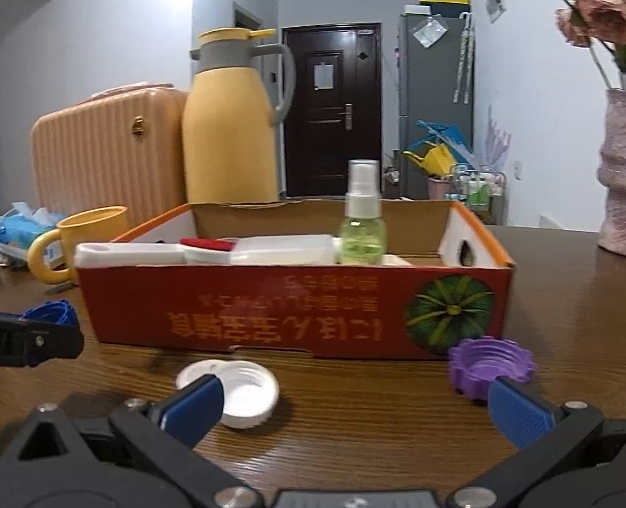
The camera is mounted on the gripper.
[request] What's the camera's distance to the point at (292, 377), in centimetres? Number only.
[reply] 25.9
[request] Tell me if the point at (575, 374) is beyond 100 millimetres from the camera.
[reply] yep
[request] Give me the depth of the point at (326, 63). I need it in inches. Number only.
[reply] 173.1
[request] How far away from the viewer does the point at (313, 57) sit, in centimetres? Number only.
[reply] 440.9
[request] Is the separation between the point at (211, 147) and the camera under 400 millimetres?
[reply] nope
